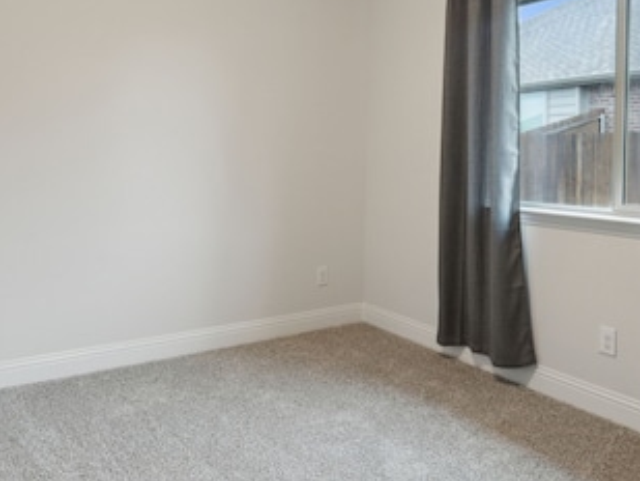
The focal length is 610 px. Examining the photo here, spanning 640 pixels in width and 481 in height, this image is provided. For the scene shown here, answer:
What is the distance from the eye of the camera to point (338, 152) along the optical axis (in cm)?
383

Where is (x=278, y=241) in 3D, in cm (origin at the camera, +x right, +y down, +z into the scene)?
(-25, -1, 369)

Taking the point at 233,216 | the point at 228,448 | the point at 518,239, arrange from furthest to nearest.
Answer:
the point at 233,216 > the point at 518,239 > the point at 228,448

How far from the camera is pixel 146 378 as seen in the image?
3.08 meters

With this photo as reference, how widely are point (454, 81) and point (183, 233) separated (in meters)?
1.66

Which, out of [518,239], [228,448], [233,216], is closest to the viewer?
[228,448]

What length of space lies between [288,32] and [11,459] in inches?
99.4

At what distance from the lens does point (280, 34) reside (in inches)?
138

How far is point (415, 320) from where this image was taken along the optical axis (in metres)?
3.67

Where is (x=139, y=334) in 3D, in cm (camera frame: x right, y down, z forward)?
(-93, 47, 329)

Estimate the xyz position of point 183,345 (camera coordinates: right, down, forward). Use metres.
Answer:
(-0.74, 0.55, 3.42)

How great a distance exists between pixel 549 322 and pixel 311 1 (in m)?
2.25

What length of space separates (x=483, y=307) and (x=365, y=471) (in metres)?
1.17

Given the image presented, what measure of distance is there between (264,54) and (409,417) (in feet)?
6.89

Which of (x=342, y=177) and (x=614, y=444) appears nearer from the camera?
(x=614, y=444)

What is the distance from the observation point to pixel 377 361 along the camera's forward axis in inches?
132

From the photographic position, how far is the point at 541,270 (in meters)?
2.89

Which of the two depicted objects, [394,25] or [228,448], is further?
[394,25]

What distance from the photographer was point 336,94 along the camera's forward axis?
12.3 ft

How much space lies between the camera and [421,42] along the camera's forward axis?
134 inches

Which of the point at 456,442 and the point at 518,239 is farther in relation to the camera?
the point at 518,239

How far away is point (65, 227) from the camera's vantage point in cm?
300

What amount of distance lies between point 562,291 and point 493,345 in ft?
1.37
